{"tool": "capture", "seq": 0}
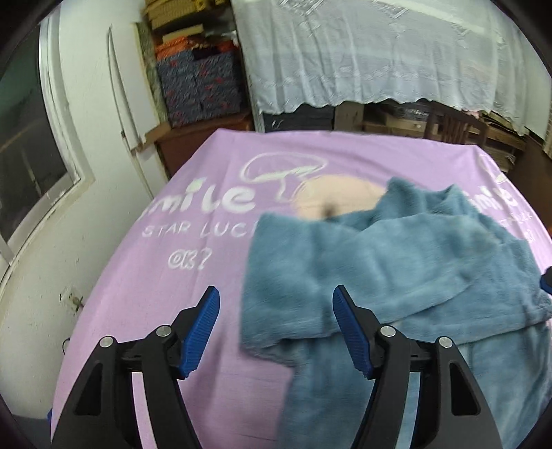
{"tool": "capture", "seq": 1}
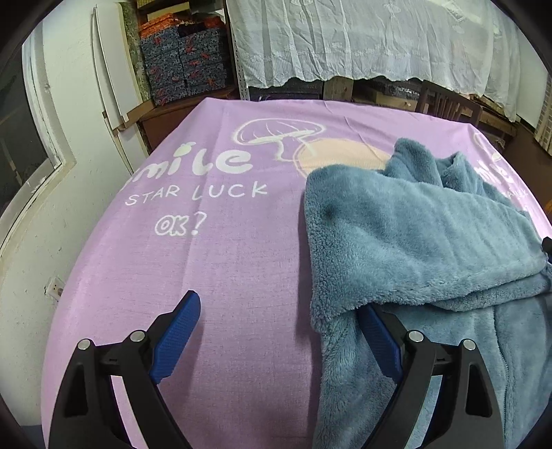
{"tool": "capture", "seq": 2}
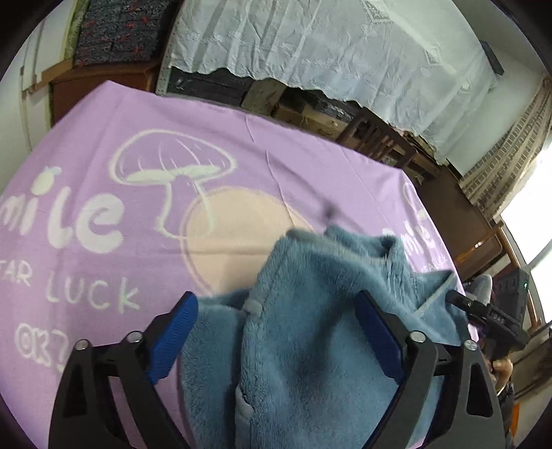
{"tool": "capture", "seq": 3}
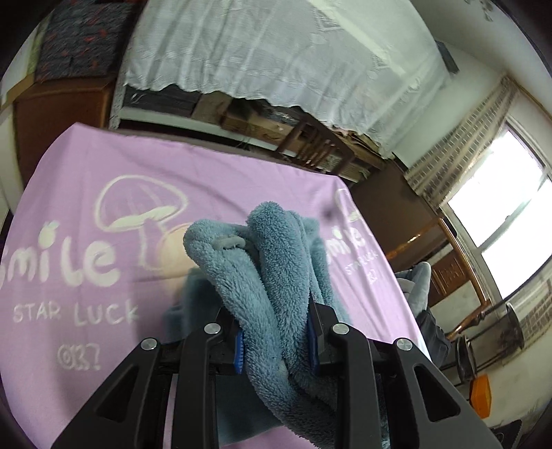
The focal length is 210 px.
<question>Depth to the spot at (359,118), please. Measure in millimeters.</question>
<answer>Around 1110 mm</answer>
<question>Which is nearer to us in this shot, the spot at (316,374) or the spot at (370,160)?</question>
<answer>The spot at (316,374)</answer>
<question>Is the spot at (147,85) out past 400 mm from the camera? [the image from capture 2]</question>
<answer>Yes</answer>
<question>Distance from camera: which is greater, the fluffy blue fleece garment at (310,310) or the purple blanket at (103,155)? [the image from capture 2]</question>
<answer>The purple blanket</answer>
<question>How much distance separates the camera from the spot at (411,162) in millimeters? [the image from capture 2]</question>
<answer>Around 1158 mm</answer>
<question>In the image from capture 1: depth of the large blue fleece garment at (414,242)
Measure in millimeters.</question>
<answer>Around 120 mm</answer>
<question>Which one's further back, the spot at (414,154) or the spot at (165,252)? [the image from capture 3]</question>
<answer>The spot at (414,154)</answer>
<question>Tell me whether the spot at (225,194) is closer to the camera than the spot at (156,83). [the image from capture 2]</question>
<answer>Yes</answer>
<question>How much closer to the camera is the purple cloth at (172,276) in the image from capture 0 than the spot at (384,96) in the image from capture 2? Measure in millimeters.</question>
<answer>610 mm</answer>
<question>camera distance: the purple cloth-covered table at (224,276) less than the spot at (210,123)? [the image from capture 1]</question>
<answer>Yes</answer>
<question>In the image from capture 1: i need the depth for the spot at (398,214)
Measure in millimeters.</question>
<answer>Around 133 mm</answer>
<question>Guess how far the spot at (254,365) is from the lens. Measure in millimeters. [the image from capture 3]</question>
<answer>Around 77 mm</answer>
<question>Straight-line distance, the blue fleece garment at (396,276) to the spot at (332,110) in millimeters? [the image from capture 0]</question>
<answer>Around 1074 mm</answer>
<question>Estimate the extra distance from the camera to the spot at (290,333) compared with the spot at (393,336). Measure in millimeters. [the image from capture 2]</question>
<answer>Around 42 mm</answer>
